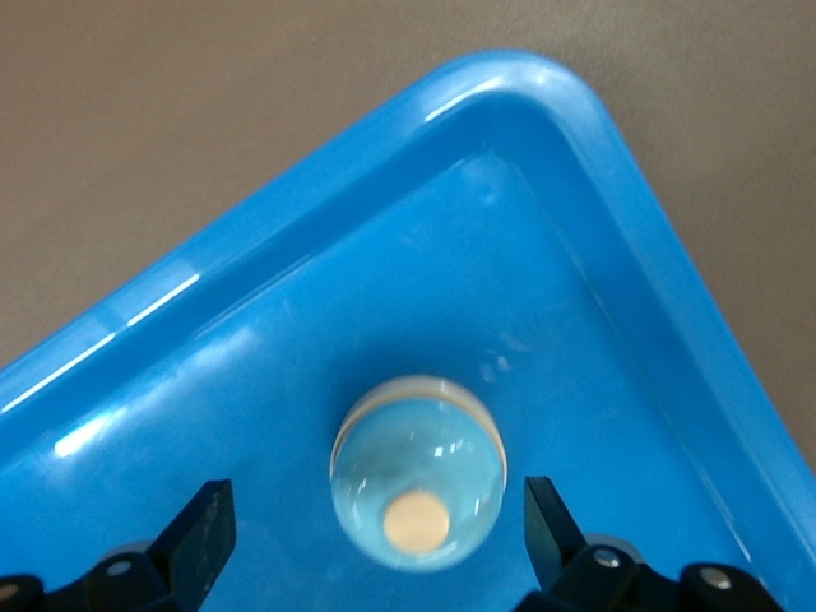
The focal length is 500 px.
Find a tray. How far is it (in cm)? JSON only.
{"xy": [477, 239], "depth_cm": 17.6}
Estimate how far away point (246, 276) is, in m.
0.163
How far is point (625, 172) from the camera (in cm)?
14.3
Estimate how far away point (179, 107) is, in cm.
17.6
